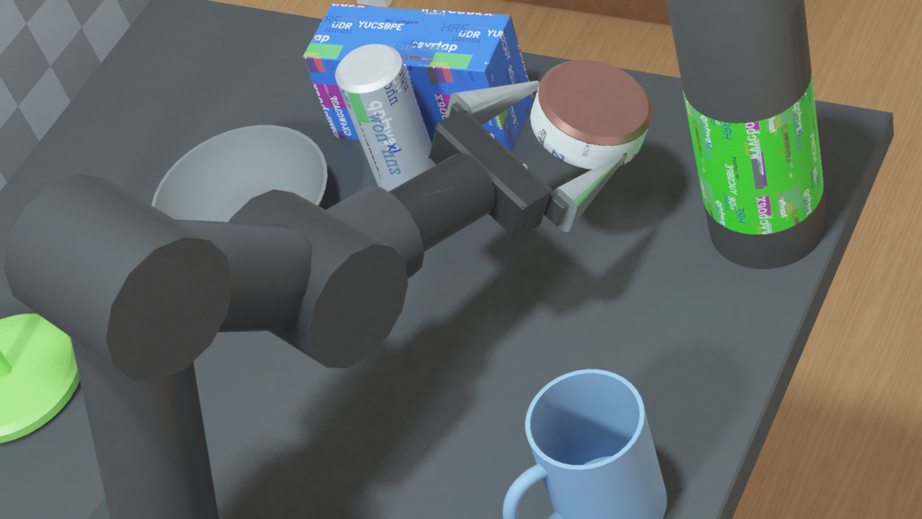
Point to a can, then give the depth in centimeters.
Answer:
(385, 114), 128.3 centimeters

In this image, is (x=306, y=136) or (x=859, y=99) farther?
(x=859, y=99)

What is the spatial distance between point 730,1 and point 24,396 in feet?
2.057

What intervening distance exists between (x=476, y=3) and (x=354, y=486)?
5.964 feet

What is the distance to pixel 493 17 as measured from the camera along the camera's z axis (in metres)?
1.337

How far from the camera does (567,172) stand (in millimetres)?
1343

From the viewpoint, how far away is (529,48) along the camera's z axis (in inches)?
110.16

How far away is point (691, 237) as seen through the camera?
1.270 metres

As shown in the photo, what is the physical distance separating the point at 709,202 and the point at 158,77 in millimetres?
580

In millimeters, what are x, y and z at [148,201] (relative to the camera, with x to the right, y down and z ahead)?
(-270, -50, 1437)

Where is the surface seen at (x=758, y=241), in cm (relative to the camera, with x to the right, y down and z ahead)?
(21.6, -1.3, 121.0)

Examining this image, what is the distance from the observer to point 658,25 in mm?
2760

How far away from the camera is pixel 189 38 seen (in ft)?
5.144

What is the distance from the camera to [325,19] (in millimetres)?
1385

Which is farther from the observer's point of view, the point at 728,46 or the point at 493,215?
the point at 493,215

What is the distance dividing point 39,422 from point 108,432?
353mm

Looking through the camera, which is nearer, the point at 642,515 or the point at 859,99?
the point at 642,515

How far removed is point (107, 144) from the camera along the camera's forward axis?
149.7cm
